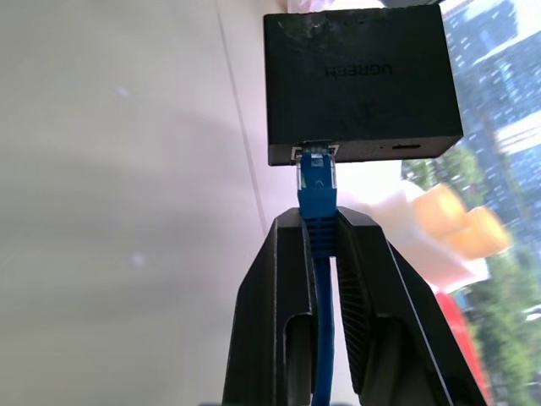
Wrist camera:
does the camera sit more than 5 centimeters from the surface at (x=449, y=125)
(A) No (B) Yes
B
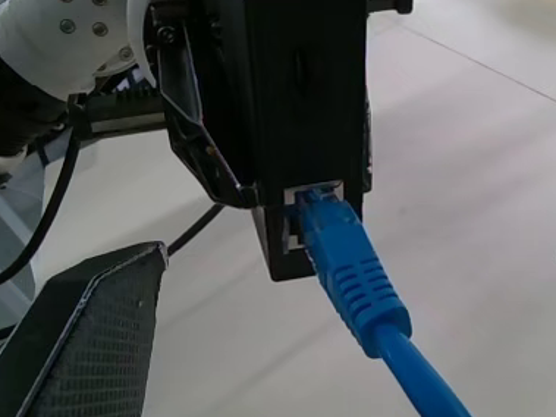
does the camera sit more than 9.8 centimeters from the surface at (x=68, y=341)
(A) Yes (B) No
B
